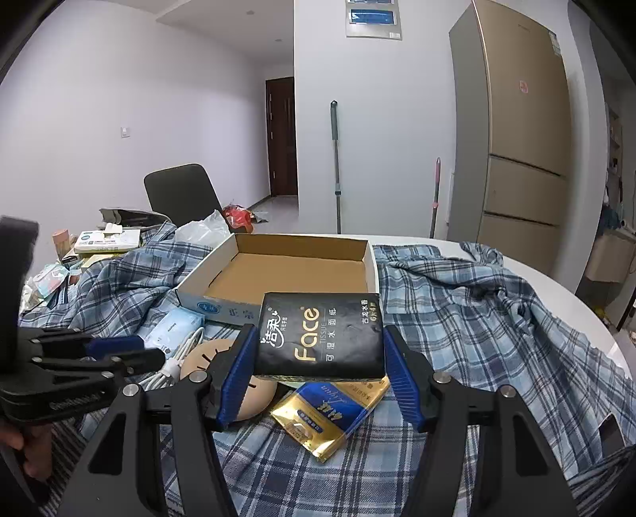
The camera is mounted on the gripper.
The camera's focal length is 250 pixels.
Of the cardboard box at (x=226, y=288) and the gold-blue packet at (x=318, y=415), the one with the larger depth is the cardboard box.
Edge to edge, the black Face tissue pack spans 60 mm.
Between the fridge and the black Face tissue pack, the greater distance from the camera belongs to the fridge.
